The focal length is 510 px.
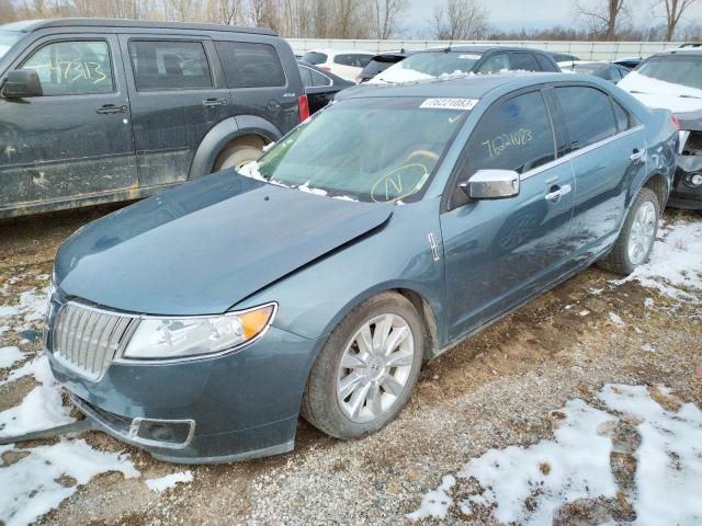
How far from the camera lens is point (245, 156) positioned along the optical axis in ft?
19.1

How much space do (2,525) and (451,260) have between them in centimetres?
226

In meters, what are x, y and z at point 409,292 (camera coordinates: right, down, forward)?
(0.29, 0.15, 2.55)

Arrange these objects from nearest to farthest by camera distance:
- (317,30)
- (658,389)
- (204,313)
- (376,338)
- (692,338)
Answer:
(204,313) < (376,338) < (658,389) < (692,338) < (317,30)

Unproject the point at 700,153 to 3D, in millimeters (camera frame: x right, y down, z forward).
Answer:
(3778, -1180, 5512)

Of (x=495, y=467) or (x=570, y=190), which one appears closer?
(x=495, y=467)

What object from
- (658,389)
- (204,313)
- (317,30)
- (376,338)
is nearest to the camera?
(204,313)

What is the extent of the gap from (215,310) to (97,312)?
54cm

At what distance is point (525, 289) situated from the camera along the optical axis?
3.21 meters

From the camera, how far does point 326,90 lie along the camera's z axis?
326 inches

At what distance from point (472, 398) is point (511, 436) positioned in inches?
13.8

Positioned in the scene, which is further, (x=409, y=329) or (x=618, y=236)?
(x=618, y=236)

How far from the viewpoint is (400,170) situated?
2781 mm

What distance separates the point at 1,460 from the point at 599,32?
42084 millimetres

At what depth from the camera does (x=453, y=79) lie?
349cm

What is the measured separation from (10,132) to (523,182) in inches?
166

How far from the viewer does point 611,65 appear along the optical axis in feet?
47.0

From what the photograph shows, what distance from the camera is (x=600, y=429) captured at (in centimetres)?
257

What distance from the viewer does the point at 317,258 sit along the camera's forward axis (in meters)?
2.22

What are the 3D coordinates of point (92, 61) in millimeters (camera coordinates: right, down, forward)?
(-2443, -1903, 4820)

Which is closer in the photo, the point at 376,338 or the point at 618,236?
the point at 376,338

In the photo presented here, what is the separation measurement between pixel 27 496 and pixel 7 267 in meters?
3.03

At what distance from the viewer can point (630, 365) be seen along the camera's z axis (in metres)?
3.15
